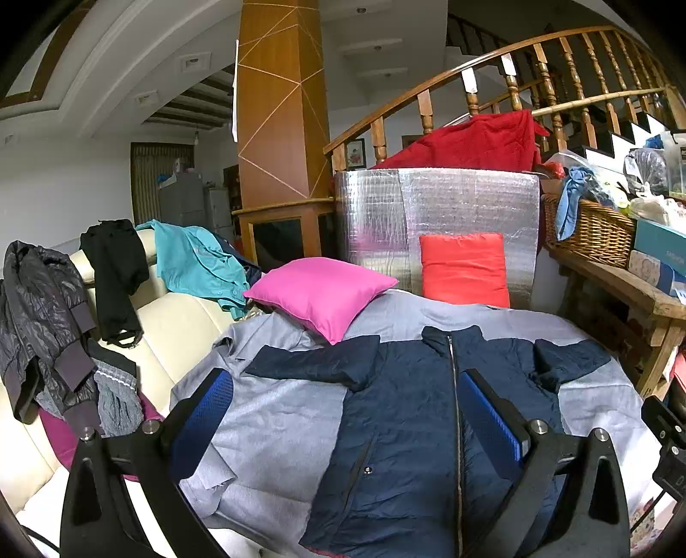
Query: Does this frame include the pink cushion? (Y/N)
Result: Y
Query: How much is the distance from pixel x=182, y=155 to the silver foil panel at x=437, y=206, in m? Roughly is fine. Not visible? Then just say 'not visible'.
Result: 4.73 m
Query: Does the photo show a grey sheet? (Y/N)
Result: Y
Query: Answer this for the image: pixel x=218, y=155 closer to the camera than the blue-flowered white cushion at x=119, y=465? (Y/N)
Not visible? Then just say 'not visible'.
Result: not visible
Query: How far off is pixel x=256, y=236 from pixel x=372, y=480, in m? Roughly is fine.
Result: 1.13 m
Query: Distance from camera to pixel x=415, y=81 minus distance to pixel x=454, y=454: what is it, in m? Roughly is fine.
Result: 2.64 m
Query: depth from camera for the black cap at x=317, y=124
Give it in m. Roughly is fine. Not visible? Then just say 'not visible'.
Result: not visible
